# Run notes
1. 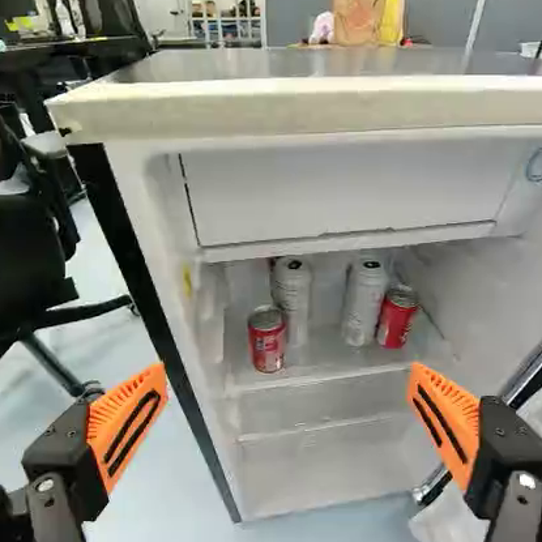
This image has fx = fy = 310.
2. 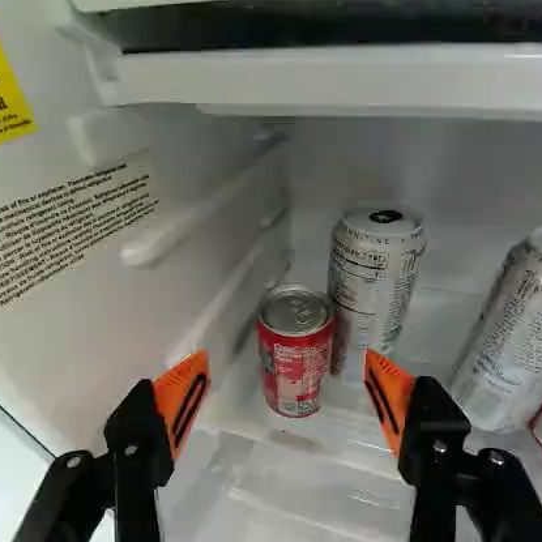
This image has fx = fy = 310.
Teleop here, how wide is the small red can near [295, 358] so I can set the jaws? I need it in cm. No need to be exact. 5 cm
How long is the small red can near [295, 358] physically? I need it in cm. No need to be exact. 11 cm
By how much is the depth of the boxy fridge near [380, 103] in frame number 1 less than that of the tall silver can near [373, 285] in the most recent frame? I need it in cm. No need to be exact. 4 cm
